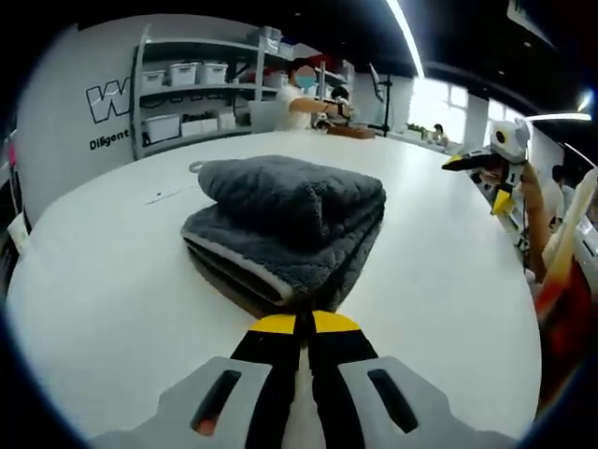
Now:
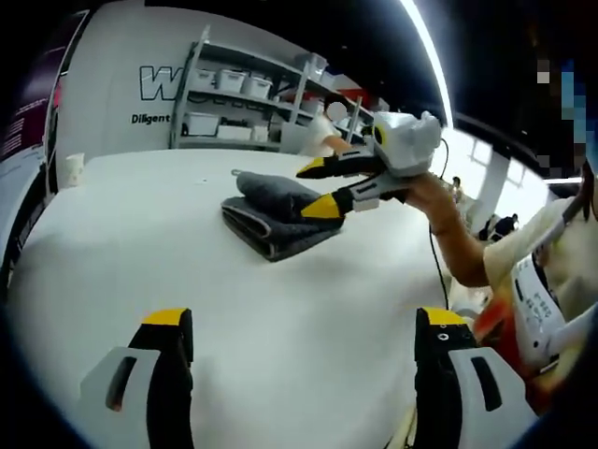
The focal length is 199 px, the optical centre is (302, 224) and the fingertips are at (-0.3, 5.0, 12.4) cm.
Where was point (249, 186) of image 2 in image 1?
[220, 184]
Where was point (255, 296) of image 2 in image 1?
out of view
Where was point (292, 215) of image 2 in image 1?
[324, 230]
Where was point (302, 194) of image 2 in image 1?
[328, 179]
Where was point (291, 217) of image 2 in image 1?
[323, 234]
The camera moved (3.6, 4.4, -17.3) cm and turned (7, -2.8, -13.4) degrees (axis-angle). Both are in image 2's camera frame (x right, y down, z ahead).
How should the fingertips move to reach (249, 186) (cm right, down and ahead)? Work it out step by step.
In image 1: (220, 184)
Lens distortion: small
With the camera's turn undone = (220, 184) rotated by (-7, 2.8, 13.4) degrees = (241, 193)
Parallax in x = 241 - 249 = -8 px, too small to triangulate
Estimated depth ≈ 34.5 cm
Right of the camera ≈ -9.7 cm
Down from the camera ≈ -6.9 cm
Offset = (right, down, depth) - fingertips = (-9.7, -6.9, 34.5) - (-0.3, 5.0, 12.4) = (-9.4, -11.9, 22.1) cm
Between the fingers? no
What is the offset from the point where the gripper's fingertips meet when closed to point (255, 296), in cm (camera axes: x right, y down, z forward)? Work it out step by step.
In image 1: out of view, so can't triangulate
Estimated depth ≈ 19.9 cm
Right of the camera ≈ -5.1 cm
Down from the camera ≈ 7.7 cm
Offset = (right, down, depth) - fingertips = (-5.1, 7.7, 19.9) - (-0.3, 5.0, 12.4) = (-4.8, 2.7, 7.5) cm
Between the fingers? no
